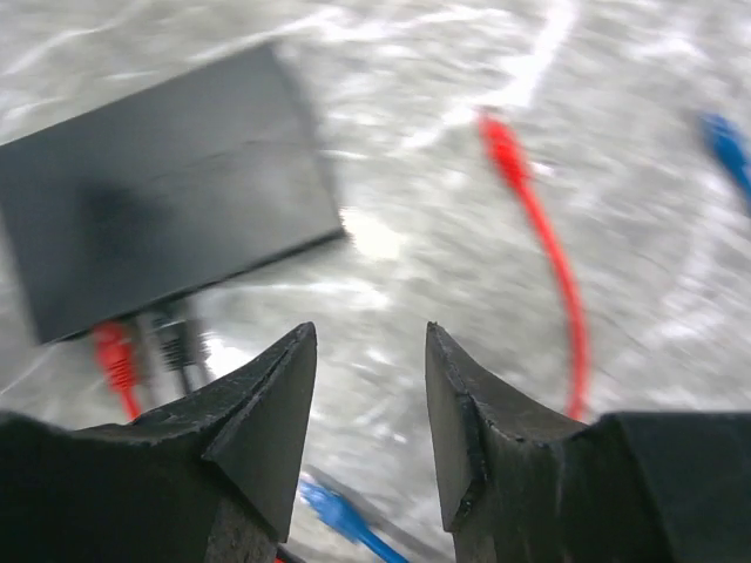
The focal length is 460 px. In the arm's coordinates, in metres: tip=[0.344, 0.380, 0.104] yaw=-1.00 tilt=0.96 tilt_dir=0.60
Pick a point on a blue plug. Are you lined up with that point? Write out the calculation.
Blue plug: at (723, 140)
Spot straight below the gripper: (384, 329)
Error right in the picture ≈ 0.174 m
Error up in the picture ≈ 0.096 m
Picture right, in the arm's axes = (cos(yaw), sin(yaw)) = (cos(-1.00), sin(-1.00)) = (0.540, -0.841)
Picture up, in the arm's axes = (-sin(yaw), cos(yaw)) = (0.841, 0.540)
Move = error right × picture right + error up × picture up = 0.174 × (0.540, -0.841) + 0.096 × (0.841, 0.540) = (0.175, -0.094) m
Goal = tip + move = (0.344, 0.380) + (0.175, -0.094) = (0.519, 0.286) m
Distance to move = √(0.175² + (-0.094)²) = 0.199 m
Lined up (within 0.02 m)? 0.199 ≥ 0.02, so no
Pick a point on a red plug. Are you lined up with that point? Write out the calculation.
Red plug: at (110, 337)
Spot straight below the gripper: (384, 329)
Error right in the picture ≈ -0.133 m
Error up in the picture ≈ -0.004 m
Picture right, in the arm's axes = (cos(yaw), sin(yaw)) = (cos(-1.00), sin(-1.00)) = (0.540, -0.841)
Picture up, in the arm's axes = (-sin(yaw), cos(yaw)) = (0.841, 0.540)
Move = error right × picture right + error up × picture up = -0.133 × (0.540, -0.841) + (-0.004) × (0.841, 0.540) = (-0.075, 0.110) m
Goal = tip + move = (0.344, 0.380) + (-0.075, 0.110) = (0.269, 0.490) m
Distance to move = √((-0.075)² + 0.110²) = 0.133 m
Lined up (within 0.02 m)? 0.133 ≥ 0.02, so no
